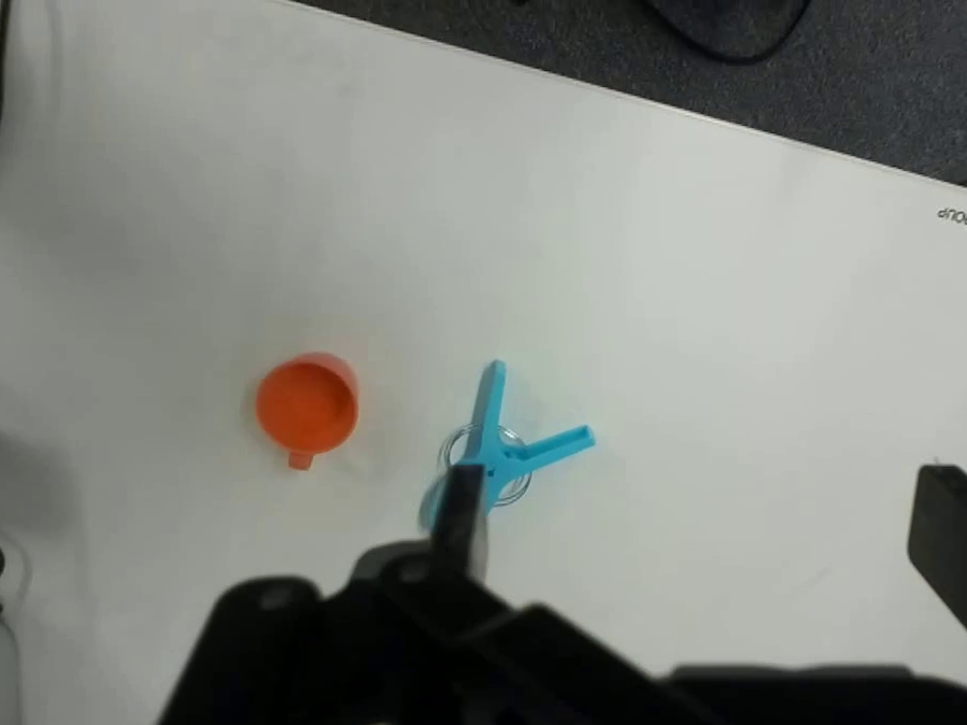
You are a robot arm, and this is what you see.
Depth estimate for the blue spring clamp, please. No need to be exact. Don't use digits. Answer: Twenty inches.
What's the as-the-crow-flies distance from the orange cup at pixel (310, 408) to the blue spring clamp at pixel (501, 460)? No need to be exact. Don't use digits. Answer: Five inches.
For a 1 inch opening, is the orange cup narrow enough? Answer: Nope.
